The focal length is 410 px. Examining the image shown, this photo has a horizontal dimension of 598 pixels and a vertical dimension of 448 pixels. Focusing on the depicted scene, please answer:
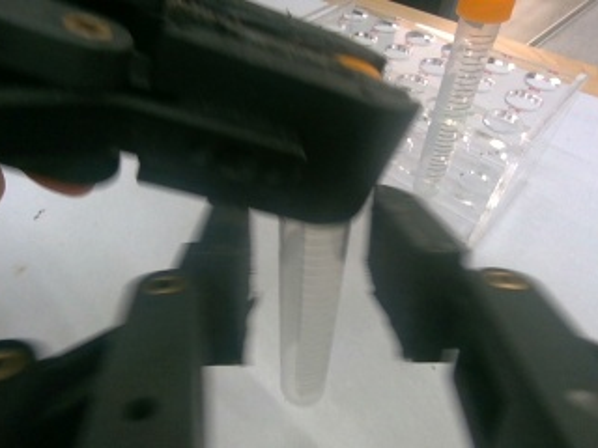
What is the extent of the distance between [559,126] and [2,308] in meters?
0.376

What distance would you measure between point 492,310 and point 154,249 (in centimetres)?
19.4

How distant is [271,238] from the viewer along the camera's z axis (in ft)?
0.763

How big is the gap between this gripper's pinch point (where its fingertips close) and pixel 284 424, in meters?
0.094

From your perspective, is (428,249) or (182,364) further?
(428,249)

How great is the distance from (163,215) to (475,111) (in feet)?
0.583

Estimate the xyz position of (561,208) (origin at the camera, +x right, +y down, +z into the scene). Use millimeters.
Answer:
(159, -10, 253)

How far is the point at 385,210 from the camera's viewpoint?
9.2 cm

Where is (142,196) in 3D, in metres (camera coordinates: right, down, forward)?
(-0.098, -0.017, 0.250)

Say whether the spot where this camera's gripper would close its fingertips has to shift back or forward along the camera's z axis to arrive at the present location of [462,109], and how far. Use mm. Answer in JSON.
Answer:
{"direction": "forward", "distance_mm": 80}

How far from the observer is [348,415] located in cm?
17.0

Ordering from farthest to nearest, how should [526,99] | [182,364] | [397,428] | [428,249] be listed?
[526,99], [397,428], [428,249], [182,364]

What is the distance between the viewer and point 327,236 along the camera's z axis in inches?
3.97

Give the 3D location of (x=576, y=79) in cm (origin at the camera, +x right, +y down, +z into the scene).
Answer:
(14.1, -7.4, 21.1)

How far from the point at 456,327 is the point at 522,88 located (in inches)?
6.98

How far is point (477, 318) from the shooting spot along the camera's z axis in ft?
0.219

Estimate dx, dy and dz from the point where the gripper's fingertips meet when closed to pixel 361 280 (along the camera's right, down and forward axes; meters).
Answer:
(0.029, 0.023, 0.102)

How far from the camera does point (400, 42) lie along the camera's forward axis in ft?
0.792

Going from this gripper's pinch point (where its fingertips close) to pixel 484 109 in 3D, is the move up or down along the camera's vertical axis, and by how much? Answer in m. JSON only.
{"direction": "up", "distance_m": 0.061}

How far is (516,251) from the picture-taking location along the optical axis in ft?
0.754

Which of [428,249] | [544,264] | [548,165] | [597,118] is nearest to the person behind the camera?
[428,249]

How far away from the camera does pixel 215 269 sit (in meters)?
0.077

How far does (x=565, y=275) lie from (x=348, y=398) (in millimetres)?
137

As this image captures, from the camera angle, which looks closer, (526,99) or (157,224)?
(526,99)

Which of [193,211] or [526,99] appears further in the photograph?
[193,211]

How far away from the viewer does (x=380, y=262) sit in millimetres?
96

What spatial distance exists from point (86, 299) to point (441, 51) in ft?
0.774
